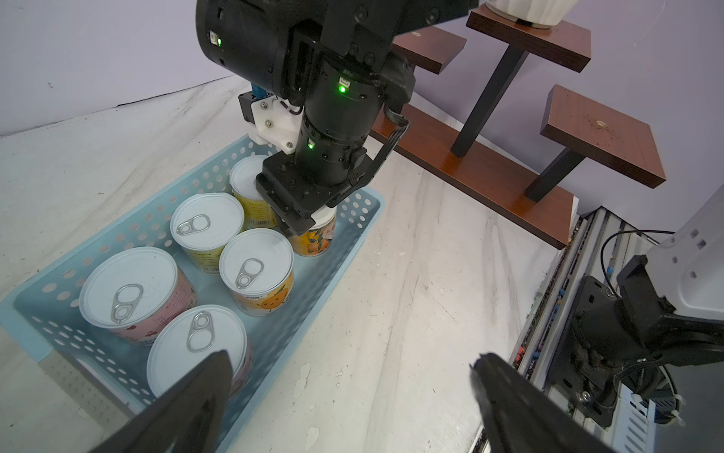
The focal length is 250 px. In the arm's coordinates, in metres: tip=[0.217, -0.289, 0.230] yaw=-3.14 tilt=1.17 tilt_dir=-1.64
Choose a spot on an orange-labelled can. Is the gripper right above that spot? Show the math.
Orange-labelled can: at (316, 236)
Going straight down, the gripper lands at: (321, 417)
Error right in the image ≈ -0.025 m
Error up in the image ≈ 0.167 m
Image right, in the arm's axes = (cos(yaw), sin(yaw)) = (cos(-3.14), sin(-3.14)) = (-1.000, -0.002)
Image up, in the arm's axes = (-sin(yaw), cos(yaw)) = (0.002, -1.000)
Move = error right × image right + error up × image up = -0.025 × (-1.000, -0.002) + 0.167 × (0.002, -1.000) = (0.025, -0.167) m
Goal = tip + move = (0.217, -0.289) + (0.025, -0.167) = (0.242, -0.456) m
Distance to move = √(0.025² + (-0.167)²) = 0.169 m
Lined up (within 0.02 m)? 0.169 ≥ 0.02, so no
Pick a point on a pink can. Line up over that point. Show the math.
Pink can: at (195, 345)
Going straight down, the gripper lands at: (321, 417)
Error right in the image ≈ -0.117 m
Error up in the image ≈ 0.043 m
Image right, in the arm's axes = (cos(yaw), sin(yaw)) = (cos(-3.14), sin(-3.14)) = (-1.000, -0.002)
Image up, in the arm's axes = (-sin(yaw), cos(yaw)) = (0.002, -1.000)
Move = error right × image right + error up × image up = -0.117 × (-1.000, -0.002) + 0.043 × (0.002, -1.000) = (0.117, -0.043) m
Goal = tip + move = (0.217, -0.289) + (0.117, -0.043) = (0.334, -0.332) m
Distance to move = √(0.117² + (-0.043)²) = 0.125 m
Already lined up (within 0.02 m)? 0.125 ≥ 0.02, so no
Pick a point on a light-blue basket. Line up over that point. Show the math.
Light-blue basket: at (128, 232)
Going straight down, the gripper lands at: (321, 417)
Error right in the image ≈ -0.212 m
Error up in the image ≈ 0.136 m
Image right, in the arm's axes = (cos(yaw), sin(yaw)) = (cos(-3.14), sin(-3.14)) = (-1.000, -0.002)
Image up, in the arm's axes = (-sin(yaw), cos(yaw)) = (0.002, -1.000)
Move = error right × image right + error up × image up = -0.212 × (-1.000, -0.002) + 0.136 × (0.002, -1.000) = (0.212, -0.136) m
Goal = tip + move = (0.217, -0.289) + (0.212, -0.136) = (0.429, -0.425) m
Distance to move = √(0.212² + (-0.136)²) = 0.252 m
Already lined up (within 0.02 m)? 0.252 ≥ 0.02, so no
